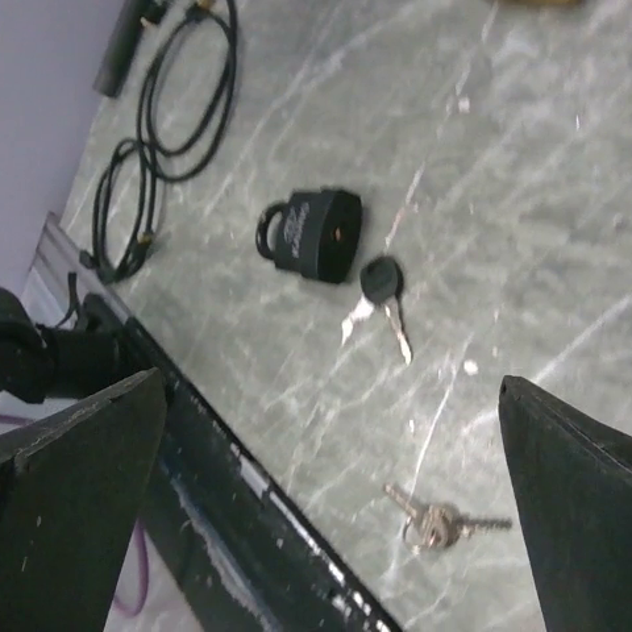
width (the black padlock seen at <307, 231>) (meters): 0.050
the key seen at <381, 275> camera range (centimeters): 32.7
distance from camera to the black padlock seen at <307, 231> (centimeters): 34.0
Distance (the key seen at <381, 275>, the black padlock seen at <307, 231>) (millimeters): 53
